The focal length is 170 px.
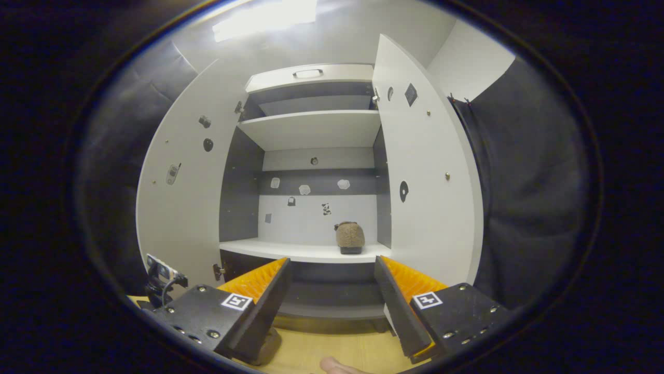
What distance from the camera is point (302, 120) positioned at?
48.9 cm

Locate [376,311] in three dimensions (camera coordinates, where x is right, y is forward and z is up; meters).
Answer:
(0.133, 0.366, -0.415)

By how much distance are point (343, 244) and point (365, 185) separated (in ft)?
1.120

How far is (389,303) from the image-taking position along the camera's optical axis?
0.087 meters

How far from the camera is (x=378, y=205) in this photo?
595 mm

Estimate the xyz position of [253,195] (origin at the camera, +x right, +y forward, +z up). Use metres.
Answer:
(-0.326, 0.625, -0.019)

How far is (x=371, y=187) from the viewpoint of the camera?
2.147 feet

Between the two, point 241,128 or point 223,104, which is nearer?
point 223,104

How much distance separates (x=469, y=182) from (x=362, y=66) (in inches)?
26.40

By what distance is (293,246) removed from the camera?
508 millimetres

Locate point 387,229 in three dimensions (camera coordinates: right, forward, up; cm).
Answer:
(16.6, 47.6, -13.3)

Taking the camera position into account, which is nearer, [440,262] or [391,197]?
[440,262]

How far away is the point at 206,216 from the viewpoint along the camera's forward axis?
1.097ft

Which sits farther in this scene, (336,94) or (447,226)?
(336,94)

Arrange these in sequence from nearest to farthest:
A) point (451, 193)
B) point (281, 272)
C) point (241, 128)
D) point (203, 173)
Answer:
point (281, 272) < point (451, 193) < point (203, 173) < point (241, 128)

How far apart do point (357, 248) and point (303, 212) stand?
0.333m

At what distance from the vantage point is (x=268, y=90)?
19.05 inches

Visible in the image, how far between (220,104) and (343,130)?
0.430m

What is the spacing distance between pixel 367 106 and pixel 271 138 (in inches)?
16.69

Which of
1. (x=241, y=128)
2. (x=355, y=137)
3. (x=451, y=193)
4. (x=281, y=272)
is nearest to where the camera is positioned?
(x=281, y=272)

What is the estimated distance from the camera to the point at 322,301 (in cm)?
44.7

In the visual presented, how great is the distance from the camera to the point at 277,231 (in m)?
0.648

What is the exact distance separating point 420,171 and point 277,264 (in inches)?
8.76
